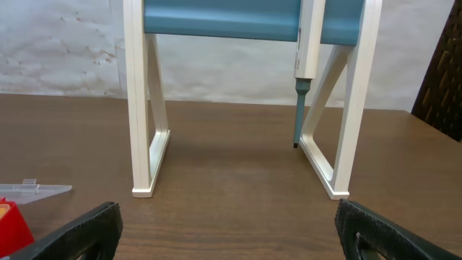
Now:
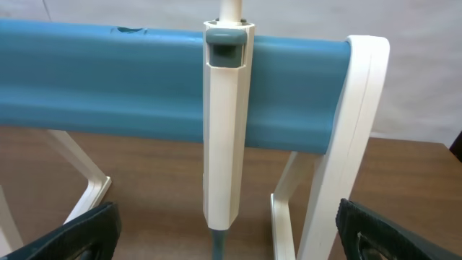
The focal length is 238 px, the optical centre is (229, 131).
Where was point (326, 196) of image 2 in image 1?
[359, 73]
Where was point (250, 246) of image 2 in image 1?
[292, 162]
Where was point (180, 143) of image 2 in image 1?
[213, 113]
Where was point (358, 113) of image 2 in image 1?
[372, 16]
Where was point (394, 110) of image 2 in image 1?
[370, 84]
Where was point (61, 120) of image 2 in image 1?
[206, 25]
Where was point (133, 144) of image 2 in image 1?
[174, 114]
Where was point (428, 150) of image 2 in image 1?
[397, 114]
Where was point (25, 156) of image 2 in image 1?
[83, 122]
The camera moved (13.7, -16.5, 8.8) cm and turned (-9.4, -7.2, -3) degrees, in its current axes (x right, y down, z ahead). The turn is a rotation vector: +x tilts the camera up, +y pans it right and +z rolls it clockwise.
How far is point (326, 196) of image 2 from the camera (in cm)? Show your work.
Match in image 1: (359, 73)
Lens distortion: small
With the camera's turn undone = (359, 73) rotated by (9.4, 7.2, 3) degrees = (415, 31)
Disparity in y = 31 − 196 = -165 px
Pixels from centre = 31 − 131 = -100 px
Depth = (focal length × move down − pixels from centre × move ahead) ÷ disparity = (238 × (-16.5) − (-100) × 8.8) ÷ (-165) = (-3927 − (-880)) ÷ (-165) = -3047 ÷ (-165) = 18.5 cm
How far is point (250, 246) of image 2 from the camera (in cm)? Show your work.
Match in image 1: (292, 162)
Lens distortion: small
With the camera's turn undone = (292, 162) rotated by (9.4, 7.2, 3) degrees = (324, 127)
Disparity in y = 127 − 246 = -119 px
Pixels from centre = 127 − 131 = -4 px
Depth = (focal length × move down − pixels from centre × move ahead) ÷ disparity = (238 × (-16.5) − (-4) × 8.8) ÷ (-119) = (-3927 − (-35.2)) ÷ (-119) = -3891.8 ÷ (-119) = 32.7 cm
